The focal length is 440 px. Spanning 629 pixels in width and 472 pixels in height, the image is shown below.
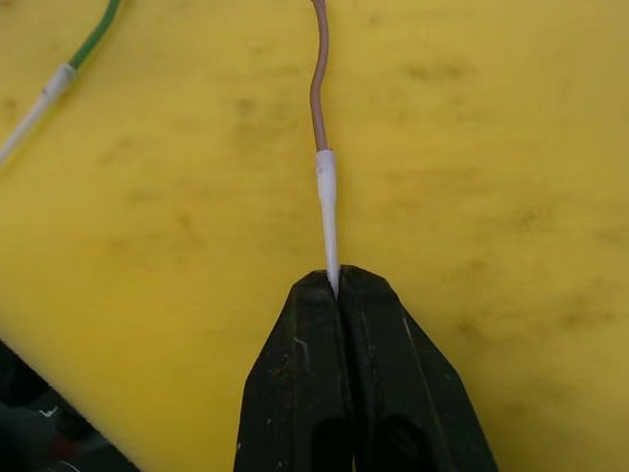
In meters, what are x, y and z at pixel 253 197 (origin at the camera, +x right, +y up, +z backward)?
(-0.018, 0.011, -0.127)

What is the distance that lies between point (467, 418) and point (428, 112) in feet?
0.323

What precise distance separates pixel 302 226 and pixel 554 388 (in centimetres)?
6.9

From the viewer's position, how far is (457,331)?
100 mm

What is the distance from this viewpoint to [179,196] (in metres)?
0.129

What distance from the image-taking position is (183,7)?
0.539ft

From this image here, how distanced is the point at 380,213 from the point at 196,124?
0.067 m

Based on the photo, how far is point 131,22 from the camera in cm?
16.2

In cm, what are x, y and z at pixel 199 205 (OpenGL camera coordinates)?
(-3.4, 0.9, -12.7)

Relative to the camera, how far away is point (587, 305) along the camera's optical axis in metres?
0.102

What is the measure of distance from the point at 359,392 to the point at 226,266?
0.061 meters

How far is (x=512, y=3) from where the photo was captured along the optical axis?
0.515ft

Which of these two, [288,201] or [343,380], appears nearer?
[343,380]

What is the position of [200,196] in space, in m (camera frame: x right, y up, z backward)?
(-0.034, 0.012, -0.129)

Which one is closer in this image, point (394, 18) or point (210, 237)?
point (210, 237)

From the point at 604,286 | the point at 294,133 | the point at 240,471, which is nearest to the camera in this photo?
the point at 240,471

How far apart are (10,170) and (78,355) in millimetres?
72

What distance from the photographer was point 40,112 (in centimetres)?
14.1

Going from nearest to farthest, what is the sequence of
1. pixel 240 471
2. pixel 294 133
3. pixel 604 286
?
pixel 240 471 → pixel 604 286 → pixel 294 133

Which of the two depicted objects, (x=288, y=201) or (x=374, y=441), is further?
(x=288, y=201)

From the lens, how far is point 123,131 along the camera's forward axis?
0.140 metres

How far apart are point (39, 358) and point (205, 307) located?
1.65 inches

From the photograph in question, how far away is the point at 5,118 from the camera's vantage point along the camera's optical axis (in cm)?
14.5
